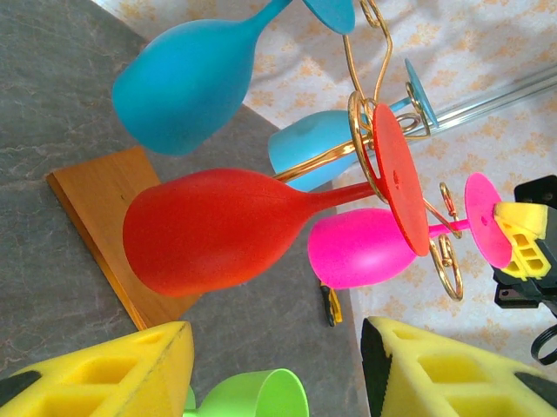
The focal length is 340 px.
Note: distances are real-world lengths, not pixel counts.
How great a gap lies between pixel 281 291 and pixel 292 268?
67mm

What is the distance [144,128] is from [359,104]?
16.9 centimetres

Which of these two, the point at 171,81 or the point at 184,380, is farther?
the point at 171,81

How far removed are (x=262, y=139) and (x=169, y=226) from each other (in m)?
0.56

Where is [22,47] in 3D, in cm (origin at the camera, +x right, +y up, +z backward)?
(-28.3, 18.2, -38.1)

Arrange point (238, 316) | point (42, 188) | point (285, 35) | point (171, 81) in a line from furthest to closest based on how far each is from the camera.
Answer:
point (285, 35) → point (238, 316) → point (42, 188) → point (171, 81)

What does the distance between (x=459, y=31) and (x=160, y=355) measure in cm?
71.3

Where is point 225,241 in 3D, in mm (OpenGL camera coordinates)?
(-27, -18, -192)

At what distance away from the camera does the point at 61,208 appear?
36.5 cm

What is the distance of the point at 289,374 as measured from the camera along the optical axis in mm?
331

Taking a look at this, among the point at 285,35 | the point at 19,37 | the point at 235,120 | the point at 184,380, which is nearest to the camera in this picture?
the point at 184,380

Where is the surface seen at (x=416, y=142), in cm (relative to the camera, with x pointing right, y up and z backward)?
(35.9, 16.8, -86.1)

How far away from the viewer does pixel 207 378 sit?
45.1 centimetres

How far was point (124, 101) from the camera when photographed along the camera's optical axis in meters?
0.25

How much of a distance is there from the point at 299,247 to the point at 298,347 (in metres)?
0.20

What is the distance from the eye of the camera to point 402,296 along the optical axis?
31.58 inches

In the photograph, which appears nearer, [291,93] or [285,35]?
[285,35]

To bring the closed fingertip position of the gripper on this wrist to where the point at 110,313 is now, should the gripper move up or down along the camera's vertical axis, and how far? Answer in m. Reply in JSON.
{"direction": "down", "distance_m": 0.080}

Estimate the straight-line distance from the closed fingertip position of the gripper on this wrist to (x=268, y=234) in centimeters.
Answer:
10.0

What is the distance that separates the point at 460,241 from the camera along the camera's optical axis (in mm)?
753

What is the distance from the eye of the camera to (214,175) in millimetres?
209

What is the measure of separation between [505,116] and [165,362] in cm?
89.6

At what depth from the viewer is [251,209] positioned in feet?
0.62

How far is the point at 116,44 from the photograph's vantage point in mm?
489

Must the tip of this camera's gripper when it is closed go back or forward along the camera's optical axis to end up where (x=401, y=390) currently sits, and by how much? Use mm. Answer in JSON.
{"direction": "back", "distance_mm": 30}

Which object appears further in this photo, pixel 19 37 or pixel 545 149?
pixel 545 149

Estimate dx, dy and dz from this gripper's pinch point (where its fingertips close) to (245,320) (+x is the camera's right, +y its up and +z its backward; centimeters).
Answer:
(-4.6, -14.0, -44.6)
